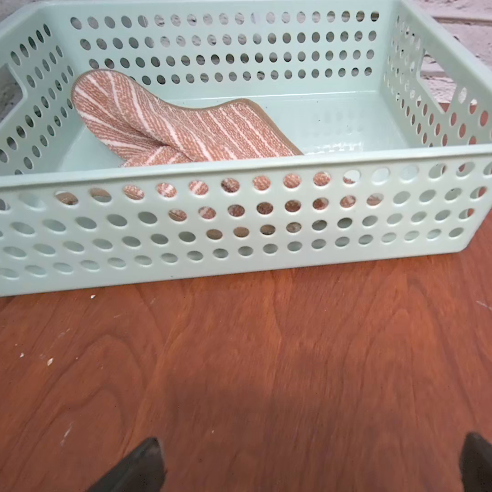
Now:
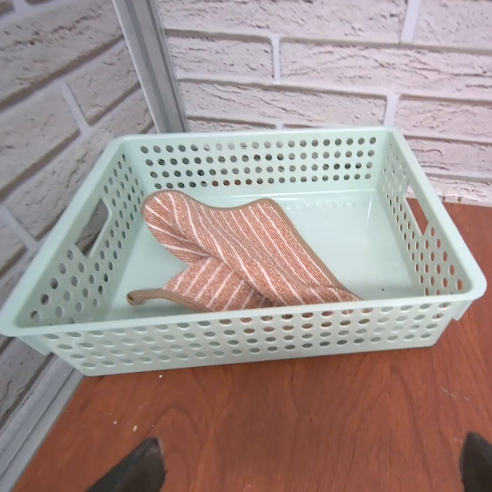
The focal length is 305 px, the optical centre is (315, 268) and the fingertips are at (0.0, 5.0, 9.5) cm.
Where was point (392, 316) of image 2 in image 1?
[416, 190]
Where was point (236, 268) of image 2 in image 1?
[196, 155]
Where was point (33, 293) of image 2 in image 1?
out of view
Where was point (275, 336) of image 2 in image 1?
[247, 225]
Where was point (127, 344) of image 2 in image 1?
[24, 234]
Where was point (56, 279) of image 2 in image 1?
out of view
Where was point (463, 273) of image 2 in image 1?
out of view
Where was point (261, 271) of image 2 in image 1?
[229, 155]
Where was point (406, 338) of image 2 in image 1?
[430, 236]
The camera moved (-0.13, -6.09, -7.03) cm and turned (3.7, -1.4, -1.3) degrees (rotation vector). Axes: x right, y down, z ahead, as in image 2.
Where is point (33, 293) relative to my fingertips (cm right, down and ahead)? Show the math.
In image 1: out of view, so can't triangulate
Estimated depth ~ 21.6 cm
Right of the camera = (x - centre x) * depth / focal length = (33 - 315) * 21.6 / 305 = -20.0 cm
Down from the camera = (y - centre y) * depth / focal length = (293 - 268) * 21.6 / 305 = 1.8 cm
From the fingertips = (right, down, depth) - fingertips = (-20.0, 1.8, 21.6) - (0.0, 5.0, 9.5) = (-20.0, -3.2, 12.1) cm
If I closed now, would that point be between the fingertips? no
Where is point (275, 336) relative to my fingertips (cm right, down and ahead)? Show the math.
In image 1: (247, 225)
Lens distortion: small
Corrected for the turn = (247, 225) rotated by (-3.7, 1.4, 1.3) degrees = (256, 244)
Parallax in y = 244 - 336 = -92 px
Pixels from centre = 244 - 268 = -24 px
Depth = (focal length * move down - pixels from centre * move ahead) / parallax = (305 * (-6.09) - (-24) * (-7.03)) / (-92) = (-1857.45 - 168.72) / (-92) = -2026.17 / (-92) = 22.0 cm
Right of the camera ~ -2.9 cm
Down from the camera ~ 4.6 cm
From the fingertips = (right, down, depth) - fingertips = (-2.9, 4.6, 22.0) - (0.0, 5.0, 9.5) = (-2.9, -0.4, 12.5) cm
If I closed now, would that point be between the fingertips? no
